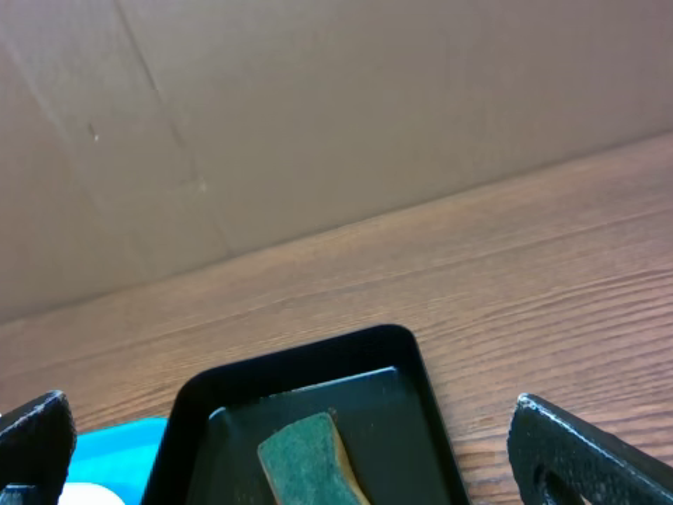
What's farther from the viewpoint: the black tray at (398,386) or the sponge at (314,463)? black tray
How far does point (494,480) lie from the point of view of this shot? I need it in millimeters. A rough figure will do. 266
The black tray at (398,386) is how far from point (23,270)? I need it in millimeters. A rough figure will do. 619
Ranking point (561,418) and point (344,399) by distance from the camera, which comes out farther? point (344,399)
